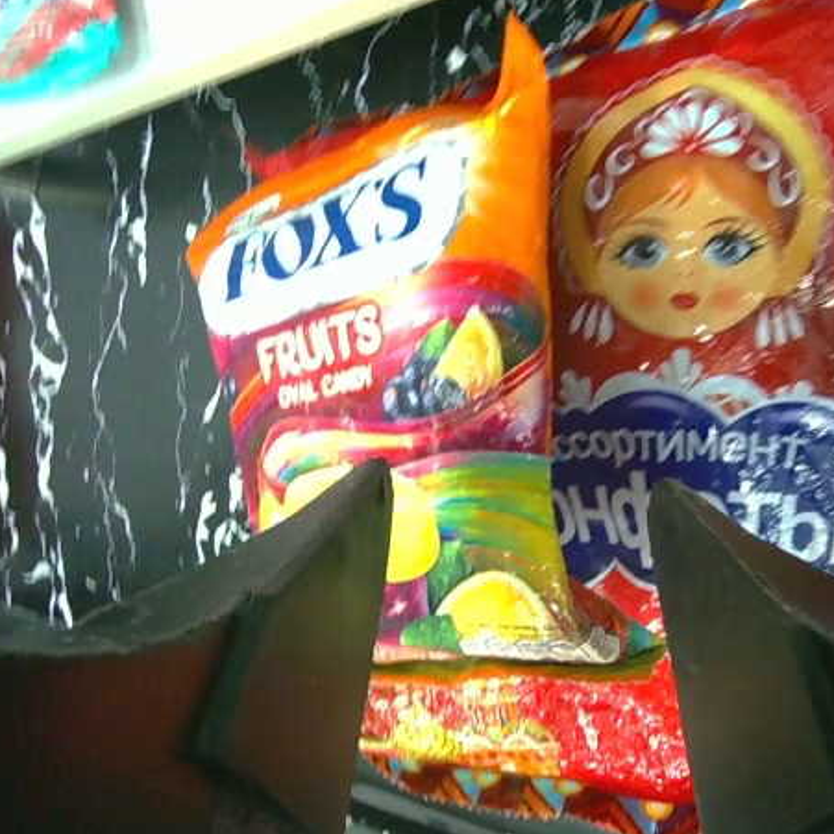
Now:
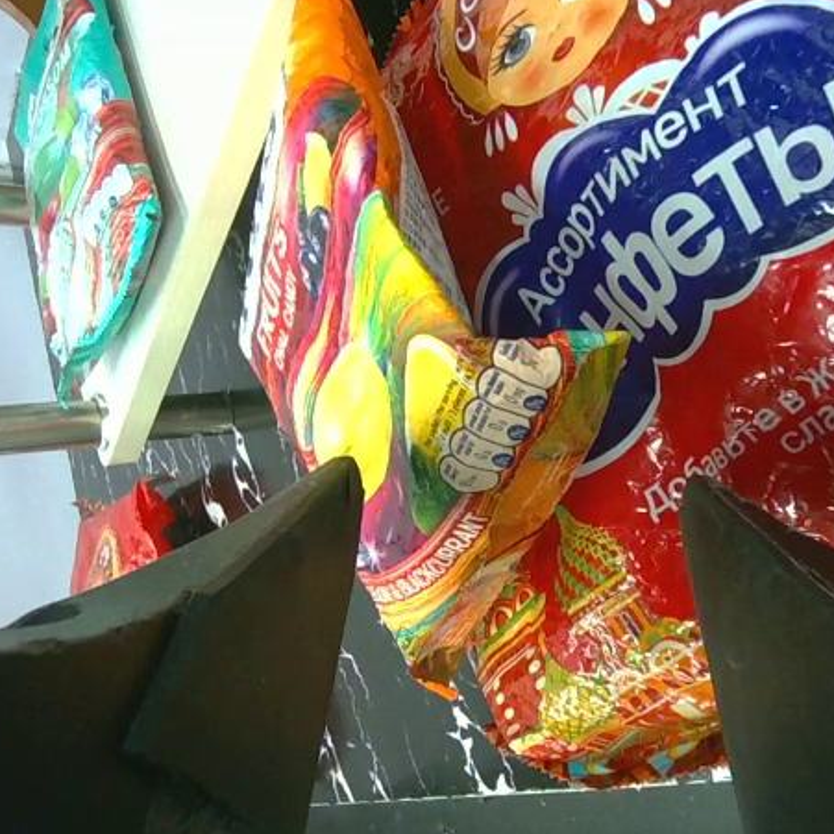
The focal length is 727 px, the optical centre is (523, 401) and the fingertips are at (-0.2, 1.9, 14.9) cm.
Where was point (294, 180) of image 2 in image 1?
[433, 327]
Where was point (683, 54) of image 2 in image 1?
[771, 394]
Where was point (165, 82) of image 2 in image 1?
out of view
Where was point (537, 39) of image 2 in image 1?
[664, 265]
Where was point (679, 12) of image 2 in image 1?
[786, 359]
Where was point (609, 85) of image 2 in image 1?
[706, 370]
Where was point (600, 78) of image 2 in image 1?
[702, 357]
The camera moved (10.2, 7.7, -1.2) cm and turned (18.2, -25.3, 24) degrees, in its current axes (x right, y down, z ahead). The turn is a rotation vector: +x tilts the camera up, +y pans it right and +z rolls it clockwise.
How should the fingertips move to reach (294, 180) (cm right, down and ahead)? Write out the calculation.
Match in image 1: (433, 327)
Lens distortion: small
Corrected for the turn = (433, 327) rotated by (-18.2, 25.3, -24) degrees = (784, 534)
Shift in x = 784 - 294 = 490 px
Pixels from centre = 784 - 523 = 261 px
Depth = (focal length · move right - pixels from centre · move ahead) / shift = (727 · 10.2 - 261 · (-1.2)) / 490 = (7415.4 - (-313.2)) / 490 = 7728.6 / 490 = 15.8 cm
Right of the camera = (x - centre x) · depth / focal length = (294 - 523) · 15.8 / 727 = -5.0 cm
Down from the camera = (y - centre y) · depth / focal length = (180 - 401) · 15.8 / 727 = -4.8 cm
Offset = (right, down, depth) - fingertips = (-5.0, -4.8, 15.8) - (-0.2, 1.9, 14.9) = (-4.8, -6.7, 0.9) cm
Between the fingers? no
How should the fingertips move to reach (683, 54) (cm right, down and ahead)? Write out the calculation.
Match in image 1: (771, 394)
Lens distortion: small
Corrected for the turn = (771, 394) rotated by (-18.2, 25.3, -24) degrees = (1255, 441)
Shift in x = 1255 - 683 = 572 px
Pixels from centre = 1255 - 523 = 732 px
Depth = (focal length · move right - pixels from centre · move ahead) / shift = (727 · 10.2 - 732 · (-1.2)) / 572 = (7415.4 - (-878.4)) / 572 = 8293.8 / 572 = 14.5 cm
Right of the camera = (x - centre x) · depth / focal length = (683 - 523) · 14.5 / 727 = 3.2 cm
Down from the camera = (y - centre y) · depth / focal length = (54 - 401) · 14.5 / 727 = -6.9 cm
Offset = (right, down, depth) - fingertips = (3.2, -6.9, 14.5) - (-0.2, 1.9, 14.9) = (3.4, -8.8, -0.4) cm
Between the fingers? no
